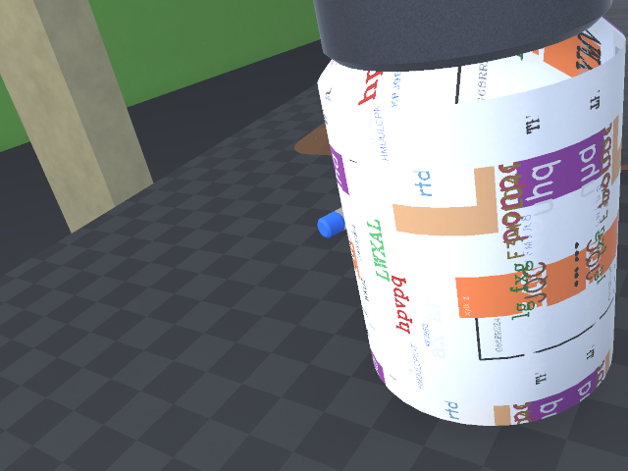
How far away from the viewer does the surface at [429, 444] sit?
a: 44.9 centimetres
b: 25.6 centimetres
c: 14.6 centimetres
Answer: c
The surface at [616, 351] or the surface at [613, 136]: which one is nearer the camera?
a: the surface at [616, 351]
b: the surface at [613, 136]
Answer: b
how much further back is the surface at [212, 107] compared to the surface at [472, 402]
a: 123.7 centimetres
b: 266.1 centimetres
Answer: b
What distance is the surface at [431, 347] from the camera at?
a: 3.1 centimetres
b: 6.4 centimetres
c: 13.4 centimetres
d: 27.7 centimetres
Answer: c
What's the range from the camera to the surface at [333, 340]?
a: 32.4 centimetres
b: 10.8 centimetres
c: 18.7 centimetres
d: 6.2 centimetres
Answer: c
